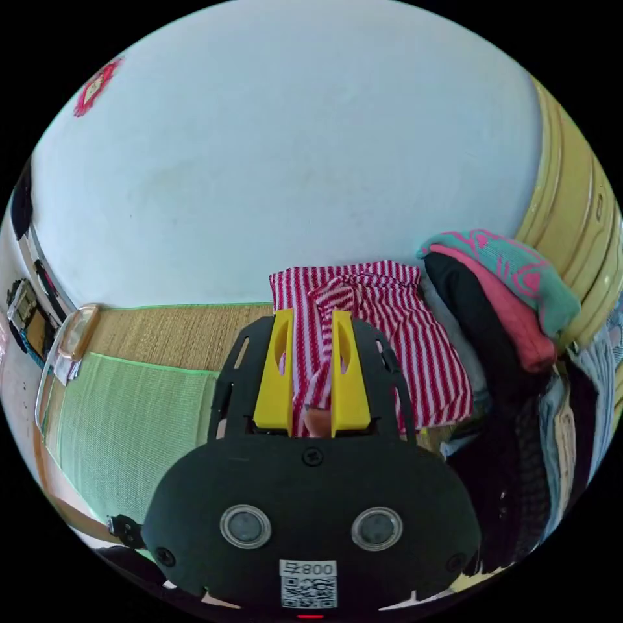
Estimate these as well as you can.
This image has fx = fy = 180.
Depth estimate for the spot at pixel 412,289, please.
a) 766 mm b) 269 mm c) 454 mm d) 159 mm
c)
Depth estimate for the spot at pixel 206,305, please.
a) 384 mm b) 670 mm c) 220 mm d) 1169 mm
b)
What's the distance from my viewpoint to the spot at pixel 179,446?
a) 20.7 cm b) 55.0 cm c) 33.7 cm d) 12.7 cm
c)
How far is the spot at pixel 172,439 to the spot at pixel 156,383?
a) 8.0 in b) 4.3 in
a)
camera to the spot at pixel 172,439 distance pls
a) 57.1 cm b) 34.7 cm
b)
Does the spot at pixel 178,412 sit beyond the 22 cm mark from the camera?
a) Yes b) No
a)
